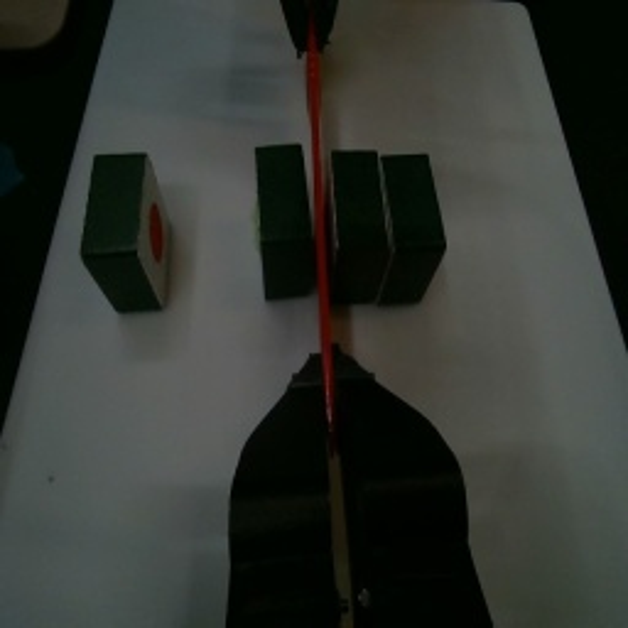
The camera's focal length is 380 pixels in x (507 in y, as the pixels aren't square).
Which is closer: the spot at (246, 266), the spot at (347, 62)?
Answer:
spot at (246, 266)
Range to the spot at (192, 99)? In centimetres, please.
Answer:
18.4
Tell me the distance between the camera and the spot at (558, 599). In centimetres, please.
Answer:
13.2
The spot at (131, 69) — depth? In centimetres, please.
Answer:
18.7
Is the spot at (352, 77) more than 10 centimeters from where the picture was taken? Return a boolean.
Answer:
true
